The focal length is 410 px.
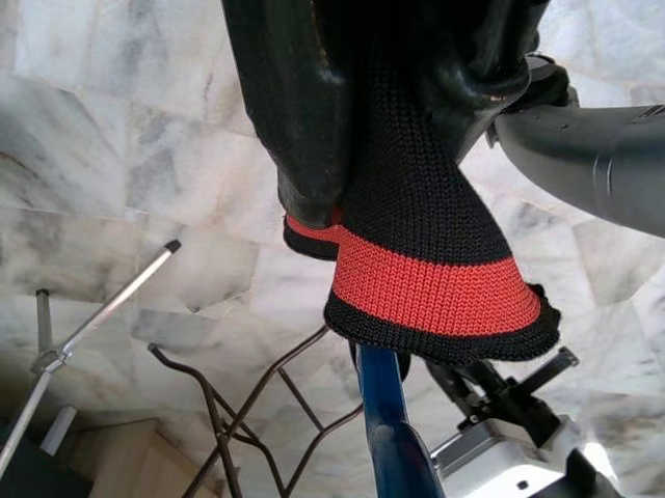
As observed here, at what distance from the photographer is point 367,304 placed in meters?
0.067

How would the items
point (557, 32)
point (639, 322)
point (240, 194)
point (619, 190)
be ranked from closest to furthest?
point (619, 190), point (557, 32), point (240, 194), point (639, 322)

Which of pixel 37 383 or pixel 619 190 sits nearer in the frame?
pixel 619 190

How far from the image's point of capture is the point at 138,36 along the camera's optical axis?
741 millimetres

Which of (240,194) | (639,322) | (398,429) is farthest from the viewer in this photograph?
(639,322)

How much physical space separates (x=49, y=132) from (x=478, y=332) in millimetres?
1044

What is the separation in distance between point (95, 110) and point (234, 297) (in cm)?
55.8

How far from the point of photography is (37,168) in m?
0.903

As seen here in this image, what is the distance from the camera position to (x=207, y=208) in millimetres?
960

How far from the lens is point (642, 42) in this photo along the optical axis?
2.429ft

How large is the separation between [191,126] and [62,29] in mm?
269

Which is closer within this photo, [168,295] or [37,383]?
[37,383]

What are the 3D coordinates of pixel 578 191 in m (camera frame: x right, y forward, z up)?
(0.175, 0.289, 0.048)

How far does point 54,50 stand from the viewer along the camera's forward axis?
29.89 inches

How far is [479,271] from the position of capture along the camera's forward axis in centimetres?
6.1

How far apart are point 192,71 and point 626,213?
0.765 meters

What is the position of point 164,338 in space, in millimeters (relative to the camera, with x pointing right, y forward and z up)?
(-513, 1245, -247)

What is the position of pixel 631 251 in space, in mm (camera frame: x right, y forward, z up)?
(759, 1027, 17)

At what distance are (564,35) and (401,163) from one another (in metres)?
0.887

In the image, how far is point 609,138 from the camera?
26.4cm

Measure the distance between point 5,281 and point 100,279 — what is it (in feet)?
0.874

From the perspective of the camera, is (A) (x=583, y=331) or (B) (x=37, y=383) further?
(A) (x=583, y=331)

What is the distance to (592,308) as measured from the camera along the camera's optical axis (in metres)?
1.155
